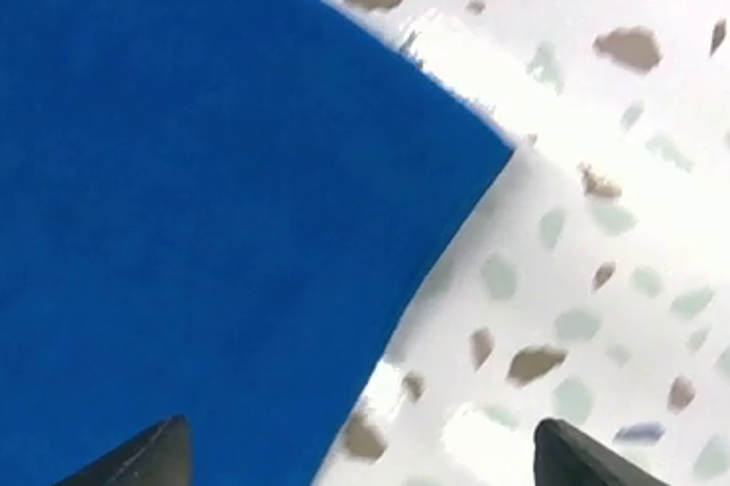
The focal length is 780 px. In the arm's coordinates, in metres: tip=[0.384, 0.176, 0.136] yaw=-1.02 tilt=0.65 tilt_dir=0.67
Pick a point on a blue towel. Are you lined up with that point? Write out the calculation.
Blue towel: at (73, 183)
Going straight down, the gripper lands at: (398, 310)
Offset right in the picture ≈ -0.114 m
Offset up in the picture ≈ 0.044 m
Picture right, in the arm's axes = (cos(yaw), sin(yaw)) = (cos(-1.02), sin(-1.02)) = (0.523, -0.852)
Picture up, in the arm's axes = (-sin(yaw), cos(yaw)) = (0.852, 0.523)
Move = offset right × picture right + offset up × picture up = -0.114 × (0.523, -0.852) + 0.044 × (0.852, 0.523) = (-0.022, 0.120) m
Goal = tip + move = (0.384, 0.176) + (-0.022, 0.120) = (0.362, 0.296) m
Length of the move = √((-0.022)² + 0.120²) = 0.122 m
Lined up (within 0.02 m)? 0.122 ≥ 0.02, so no
